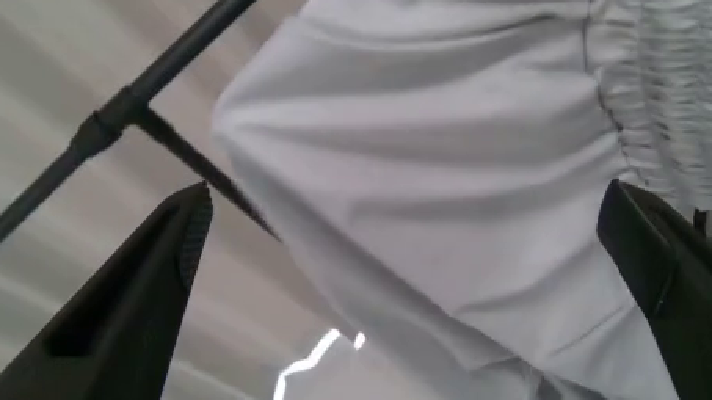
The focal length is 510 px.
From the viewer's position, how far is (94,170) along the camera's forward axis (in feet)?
3.822

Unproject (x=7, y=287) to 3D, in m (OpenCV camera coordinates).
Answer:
(-0.845, 0.214, 1.236)

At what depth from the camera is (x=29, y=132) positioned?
3.609 feet

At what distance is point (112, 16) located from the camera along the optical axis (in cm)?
105.7

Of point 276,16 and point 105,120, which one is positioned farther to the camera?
point 276,16

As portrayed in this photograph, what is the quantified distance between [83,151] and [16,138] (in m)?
0.747

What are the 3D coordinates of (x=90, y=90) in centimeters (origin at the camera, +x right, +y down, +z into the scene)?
(-57.3, -23.7, 111.0)

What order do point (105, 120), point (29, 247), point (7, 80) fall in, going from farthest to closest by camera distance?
point (29, 247) → point (7, 80) → point (105, 120)

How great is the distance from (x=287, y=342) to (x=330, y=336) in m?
0.141

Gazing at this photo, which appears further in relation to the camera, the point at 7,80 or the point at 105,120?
the point at 7,80

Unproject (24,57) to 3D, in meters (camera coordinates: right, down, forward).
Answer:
(-0.670, -0.289, 1.042)

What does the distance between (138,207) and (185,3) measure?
0.492m

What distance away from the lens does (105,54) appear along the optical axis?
1087 millimetres

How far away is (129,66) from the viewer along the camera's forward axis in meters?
1.106

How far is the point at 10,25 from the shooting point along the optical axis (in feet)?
3.320

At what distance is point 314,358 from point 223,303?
389mm

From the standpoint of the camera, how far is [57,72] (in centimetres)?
107.4

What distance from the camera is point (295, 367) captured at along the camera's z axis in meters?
1.701

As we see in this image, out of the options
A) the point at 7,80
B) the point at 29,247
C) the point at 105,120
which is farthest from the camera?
the point at 29,247

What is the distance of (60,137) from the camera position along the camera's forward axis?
3.653ft

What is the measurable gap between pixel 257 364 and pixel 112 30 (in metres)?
1.085

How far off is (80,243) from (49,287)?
0.140 m
